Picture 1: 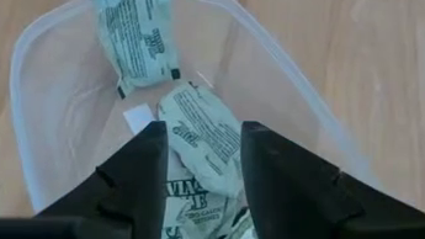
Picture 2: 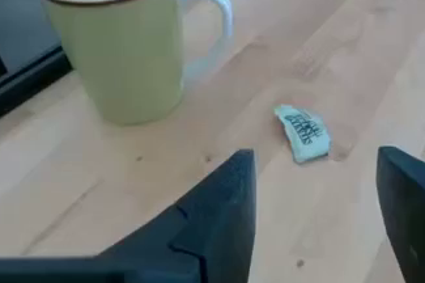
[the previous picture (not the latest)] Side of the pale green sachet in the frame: left.
